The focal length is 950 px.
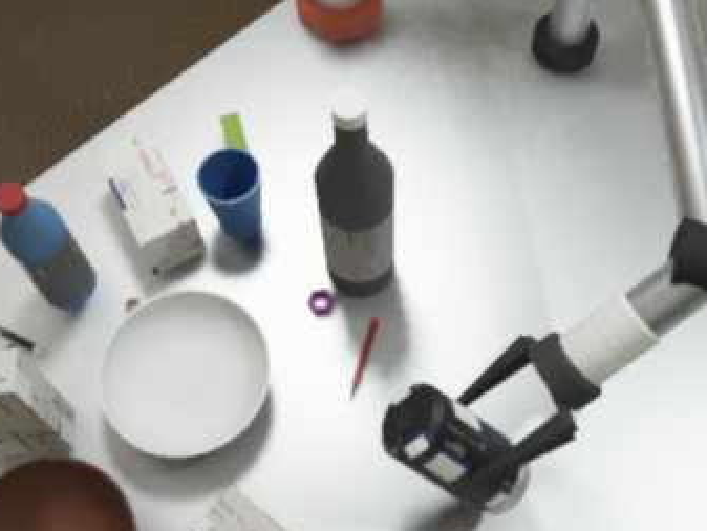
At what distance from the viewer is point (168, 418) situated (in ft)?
3.146

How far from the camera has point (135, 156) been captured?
1.017 meters

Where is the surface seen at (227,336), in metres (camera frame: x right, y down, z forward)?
(-0.131, 0.073, 0.987)

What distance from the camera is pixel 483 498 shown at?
836mm

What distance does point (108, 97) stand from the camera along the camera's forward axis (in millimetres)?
2000

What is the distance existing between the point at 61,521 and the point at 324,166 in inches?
16.76

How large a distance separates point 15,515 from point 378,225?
44.4 cm

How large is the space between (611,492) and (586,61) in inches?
19.40

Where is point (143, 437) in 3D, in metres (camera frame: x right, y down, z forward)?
(-0.204, 0.166, 0.929)

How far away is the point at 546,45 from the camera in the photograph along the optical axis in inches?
43.60

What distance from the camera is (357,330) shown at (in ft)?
3.275

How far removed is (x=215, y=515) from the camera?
2.935ft

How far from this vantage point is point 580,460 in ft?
3.062

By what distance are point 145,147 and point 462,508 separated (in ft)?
1.622
